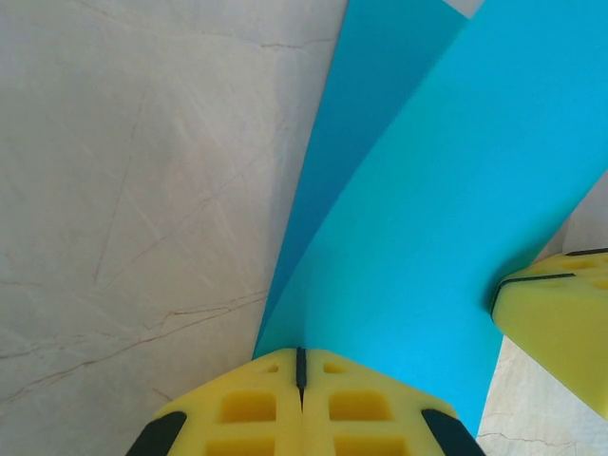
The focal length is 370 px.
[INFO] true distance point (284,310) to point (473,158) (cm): 6.7
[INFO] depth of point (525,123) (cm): 11.1
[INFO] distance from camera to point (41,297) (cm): 6.4
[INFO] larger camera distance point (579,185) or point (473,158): point (579,185)
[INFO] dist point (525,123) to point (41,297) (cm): 13.0
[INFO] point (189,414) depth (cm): 6.1
